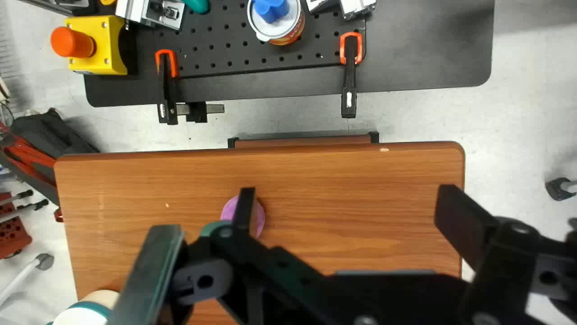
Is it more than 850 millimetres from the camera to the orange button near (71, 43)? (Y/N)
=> N
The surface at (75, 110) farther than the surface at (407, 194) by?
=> around 899 millimetres
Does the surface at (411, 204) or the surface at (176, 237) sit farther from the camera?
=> the surface at (411, 204)
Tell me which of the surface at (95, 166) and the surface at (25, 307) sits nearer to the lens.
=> the surface at (95, 166)
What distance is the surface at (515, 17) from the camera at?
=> around 974 millimetres
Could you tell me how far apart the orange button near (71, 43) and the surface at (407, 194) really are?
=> around 482 millimetres
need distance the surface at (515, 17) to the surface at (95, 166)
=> around 1154 millimetres
